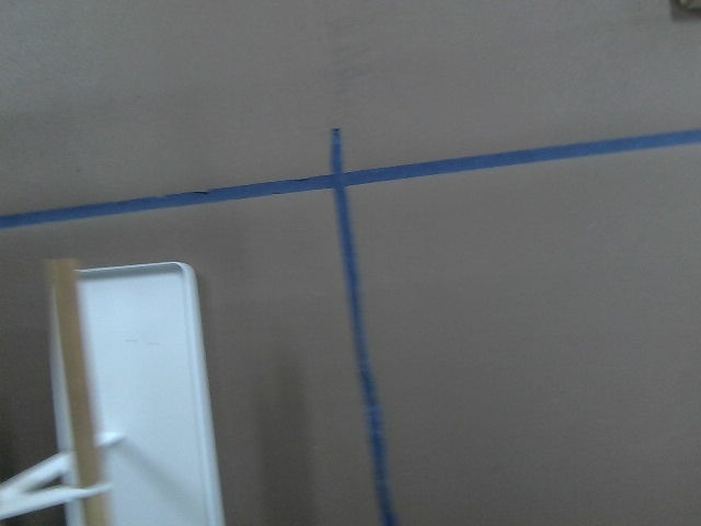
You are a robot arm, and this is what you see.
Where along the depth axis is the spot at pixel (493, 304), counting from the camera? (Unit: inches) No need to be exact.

around 14 in

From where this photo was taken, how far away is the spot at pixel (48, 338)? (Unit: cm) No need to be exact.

around 38 cm

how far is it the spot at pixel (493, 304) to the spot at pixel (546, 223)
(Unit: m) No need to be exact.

around 0.07 m

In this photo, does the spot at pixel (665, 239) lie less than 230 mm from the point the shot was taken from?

no

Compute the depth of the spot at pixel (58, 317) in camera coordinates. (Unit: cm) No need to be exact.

around 27 cm

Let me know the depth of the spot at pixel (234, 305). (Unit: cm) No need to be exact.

around 37 cm

